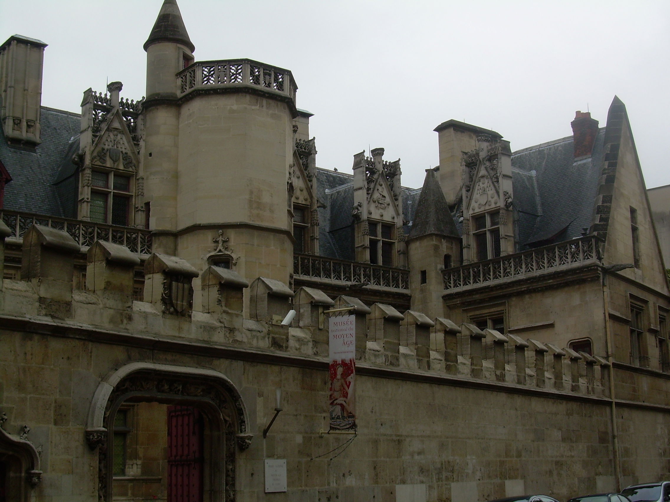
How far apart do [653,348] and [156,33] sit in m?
15.6

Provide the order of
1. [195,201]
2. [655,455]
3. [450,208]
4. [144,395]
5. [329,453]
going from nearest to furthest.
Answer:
[144,395] → [329,453] → [195,201] → [655,455] → [450,208]

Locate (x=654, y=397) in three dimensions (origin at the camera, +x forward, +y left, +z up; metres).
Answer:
(25.39, -8.53, -3.92)

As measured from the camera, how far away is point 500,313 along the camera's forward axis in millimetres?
25688

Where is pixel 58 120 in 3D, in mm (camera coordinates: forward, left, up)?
(24062, 6995, 3305)

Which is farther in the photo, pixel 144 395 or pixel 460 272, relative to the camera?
pixel 460 272

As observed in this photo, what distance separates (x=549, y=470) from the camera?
2002cm

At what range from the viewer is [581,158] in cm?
2777

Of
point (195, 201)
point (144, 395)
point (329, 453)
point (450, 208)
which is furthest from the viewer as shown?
point (450, 208)

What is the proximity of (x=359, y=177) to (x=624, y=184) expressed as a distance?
24.2 ft

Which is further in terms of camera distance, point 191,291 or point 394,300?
point 394,300

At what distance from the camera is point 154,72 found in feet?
72.3

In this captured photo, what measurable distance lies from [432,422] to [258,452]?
437 cm

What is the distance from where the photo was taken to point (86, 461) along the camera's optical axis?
11023 millimetres

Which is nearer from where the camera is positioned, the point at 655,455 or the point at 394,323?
the point at 394,323

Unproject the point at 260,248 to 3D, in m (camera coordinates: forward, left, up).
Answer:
(19.97, 1.57, 0.05)

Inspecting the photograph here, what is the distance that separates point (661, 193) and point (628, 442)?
18821 mm

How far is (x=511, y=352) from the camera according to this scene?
19.7 m

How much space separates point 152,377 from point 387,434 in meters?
4.92

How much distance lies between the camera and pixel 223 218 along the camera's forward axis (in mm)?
19953

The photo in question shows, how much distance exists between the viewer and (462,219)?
2781cm

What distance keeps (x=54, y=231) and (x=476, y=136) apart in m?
21.6

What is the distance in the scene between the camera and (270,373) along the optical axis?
13750 mm
